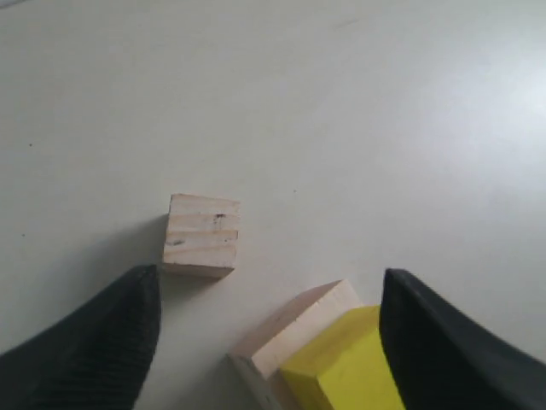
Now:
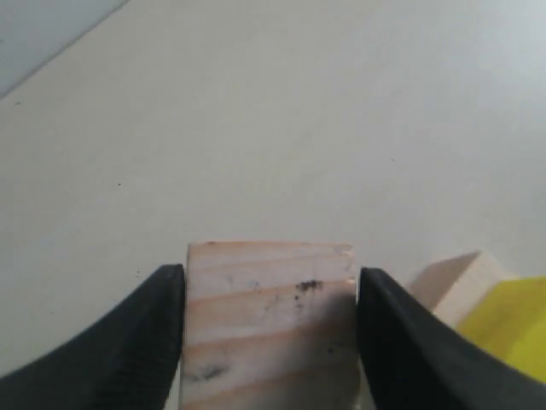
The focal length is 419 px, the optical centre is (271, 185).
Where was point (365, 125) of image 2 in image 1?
[280, 158]
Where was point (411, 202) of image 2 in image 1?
[303, 233]
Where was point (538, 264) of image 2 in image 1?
hidden
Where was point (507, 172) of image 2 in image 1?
[386, 227]
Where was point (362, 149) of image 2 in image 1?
[272, 177]
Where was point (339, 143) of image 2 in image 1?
[255, 167]
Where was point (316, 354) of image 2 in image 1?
on the gripper
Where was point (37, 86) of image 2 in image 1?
out of view
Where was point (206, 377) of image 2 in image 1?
on the gripper
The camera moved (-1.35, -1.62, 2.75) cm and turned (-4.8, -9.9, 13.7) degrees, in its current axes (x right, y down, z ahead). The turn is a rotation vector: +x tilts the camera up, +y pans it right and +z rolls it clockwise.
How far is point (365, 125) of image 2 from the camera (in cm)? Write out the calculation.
Match in image 1: (280, 158)
Lens distortion: small
With the camera's turn undone = (280, 158) rotated by (4.8, 9.9, -13.7) degrees = (342, 112)
Disparity in x = 342 − 365 = -23 px
Pixels from centre = 342 − 271 = 71 px
Depth = (focal length × move right − pixels from centre × move ahead) ÷ disparity = (419 × (-1.35) − 71 × 2.75) ÷ (-23) = (-565.65 − 195.25) ÷ (-23) = -760.9 ÷ (-23) = 33.1 cm
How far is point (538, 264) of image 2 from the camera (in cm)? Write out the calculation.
Match in image 1: hidden, so can't triangulate
Depth by eye ≈ 31.3 cm
